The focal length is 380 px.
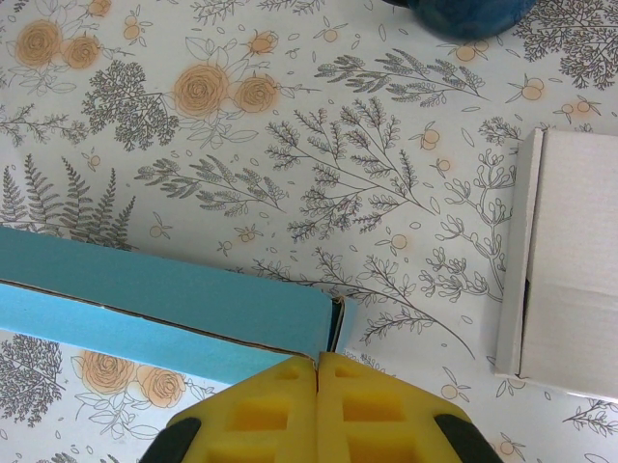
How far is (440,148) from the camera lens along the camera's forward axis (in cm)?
23.4

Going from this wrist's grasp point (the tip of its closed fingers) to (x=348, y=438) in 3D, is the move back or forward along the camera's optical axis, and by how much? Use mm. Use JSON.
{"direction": "back", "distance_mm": 35}

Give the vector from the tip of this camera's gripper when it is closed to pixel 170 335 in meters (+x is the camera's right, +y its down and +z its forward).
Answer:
(-0.039, -0.008, 0.007)

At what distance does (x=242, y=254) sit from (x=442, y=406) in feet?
0.621

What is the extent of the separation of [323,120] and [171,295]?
0.569 ft

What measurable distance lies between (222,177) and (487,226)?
0.170 metres

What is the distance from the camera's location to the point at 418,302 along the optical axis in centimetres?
22.2

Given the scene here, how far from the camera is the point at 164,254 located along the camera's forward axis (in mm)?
250

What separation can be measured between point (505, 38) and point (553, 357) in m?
0.194

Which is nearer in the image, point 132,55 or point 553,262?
point 553,262

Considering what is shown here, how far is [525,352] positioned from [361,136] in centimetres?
15.3

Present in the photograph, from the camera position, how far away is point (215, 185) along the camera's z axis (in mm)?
252

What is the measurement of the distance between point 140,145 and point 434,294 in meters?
0.221

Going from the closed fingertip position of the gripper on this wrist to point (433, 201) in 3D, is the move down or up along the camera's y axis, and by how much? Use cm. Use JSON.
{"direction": "up", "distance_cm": 5.4}

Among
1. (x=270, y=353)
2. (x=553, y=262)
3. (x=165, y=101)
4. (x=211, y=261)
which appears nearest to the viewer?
(x=270, y=353)

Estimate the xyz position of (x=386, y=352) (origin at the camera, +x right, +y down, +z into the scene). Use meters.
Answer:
(0.044, 0.071, 0.220)

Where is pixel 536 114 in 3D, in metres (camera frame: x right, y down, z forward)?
(0.137, -0.072, 0.228)

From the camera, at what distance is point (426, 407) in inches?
2.59

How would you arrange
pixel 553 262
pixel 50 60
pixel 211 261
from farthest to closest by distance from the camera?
pixel 50 60, pixel 211 261, pixel 553 262

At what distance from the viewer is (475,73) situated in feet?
0.780

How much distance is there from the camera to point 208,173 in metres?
0.255

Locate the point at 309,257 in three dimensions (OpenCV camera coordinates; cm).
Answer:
(-0.1, 1.6, 23.6)

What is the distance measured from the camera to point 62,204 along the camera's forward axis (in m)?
0.268

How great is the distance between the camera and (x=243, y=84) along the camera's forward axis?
0.261 metres

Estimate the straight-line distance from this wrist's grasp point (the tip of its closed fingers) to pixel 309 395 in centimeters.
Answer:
2.3

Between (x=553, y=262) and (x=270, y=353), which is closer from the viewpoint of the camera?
(x=270, y=353)

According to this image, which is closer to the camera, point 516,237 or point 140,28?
point 516,237
